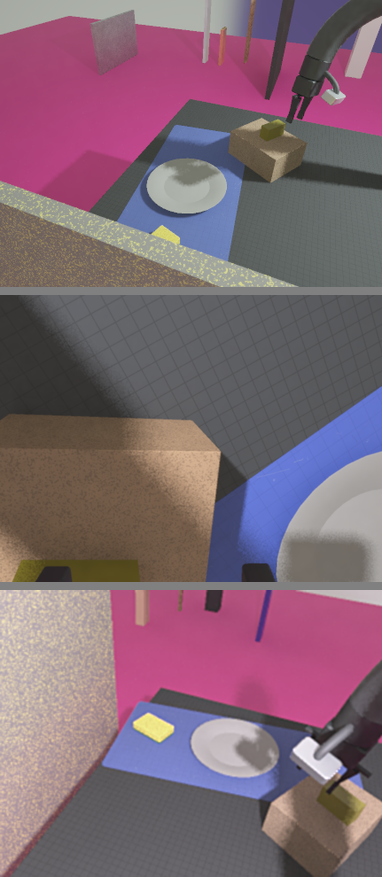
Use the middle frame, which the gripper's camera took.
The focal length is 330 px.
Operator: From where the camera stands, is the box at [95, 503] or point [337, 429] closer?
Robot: The box at [95, 503] is closer.
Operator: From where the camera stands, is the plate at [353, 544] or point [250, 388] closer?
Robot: Point [250, 388] is closer.
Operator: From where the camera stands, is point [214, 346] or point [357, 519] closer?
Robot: Point [214, 346] is closer.
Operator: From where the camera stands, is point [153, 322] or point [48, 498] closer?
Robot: Point [48, 498] is closer.
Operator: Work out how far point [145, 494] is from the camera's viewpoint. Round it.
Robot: Depth: 0.23 m.
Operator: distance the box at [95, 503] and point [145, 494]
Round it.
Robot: Around 0.03 m.
